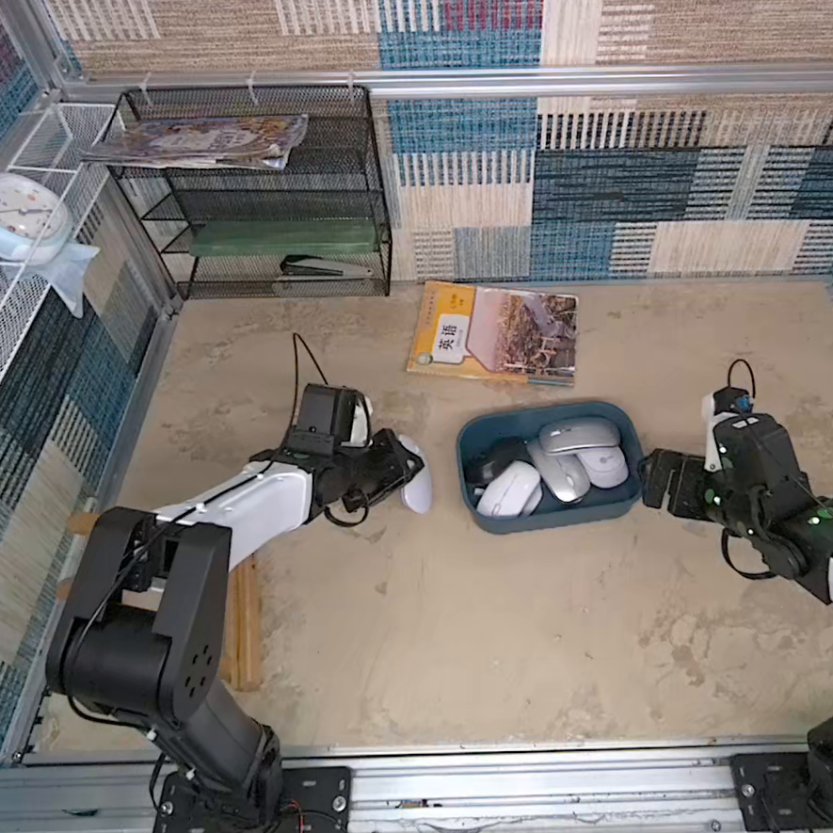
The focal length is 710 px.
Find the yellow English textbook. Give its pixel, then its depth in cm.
(513, 335), 114.5 cm
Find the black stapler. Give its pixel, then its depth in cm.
(294, 265), 111.2 cm
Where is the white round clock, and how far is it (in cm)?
(7, 216), 76.1 cm
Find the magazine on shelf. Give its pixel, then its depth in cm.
(264, 141), 88.7 cm
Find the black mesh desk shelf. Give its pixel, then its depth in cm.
(282, 194), 112.9 cm
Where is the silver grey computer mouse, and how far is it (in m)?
(568, 437), 0.992 m
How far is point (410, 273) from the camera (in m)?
1.240
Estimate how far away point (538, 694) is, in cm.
82.5
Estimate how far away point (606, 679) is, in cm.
83.1
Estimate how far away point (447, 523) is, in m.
0.951
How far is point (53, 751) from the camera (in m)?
0.786
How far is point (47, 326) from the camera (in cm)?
93.5
